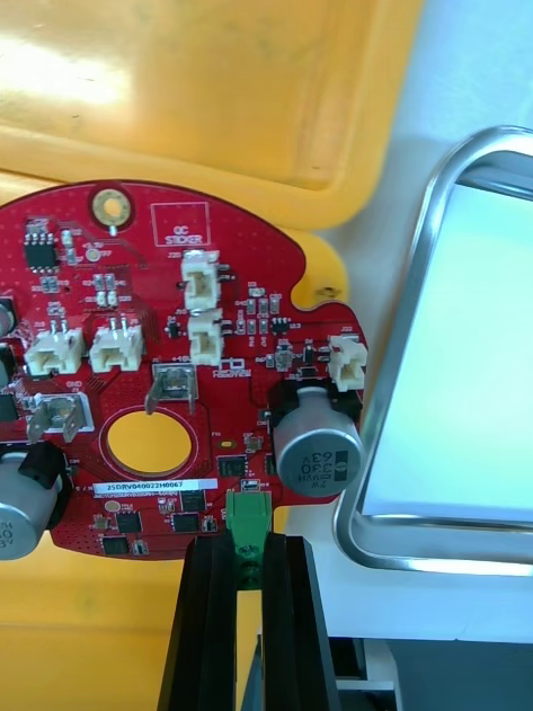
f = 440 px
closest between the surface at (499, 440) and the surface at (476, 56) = the surface at (476, 56)
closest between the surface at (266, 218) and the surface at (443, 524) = the surface at (266, 218)
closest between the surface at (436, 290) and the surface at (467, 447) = the surface at (436, 290)
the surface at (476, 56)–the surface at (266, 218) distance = 15.6 cm
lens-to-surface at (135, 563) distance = 28.9 cm
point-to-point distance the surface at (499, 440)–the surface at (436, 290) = 11.8 cm
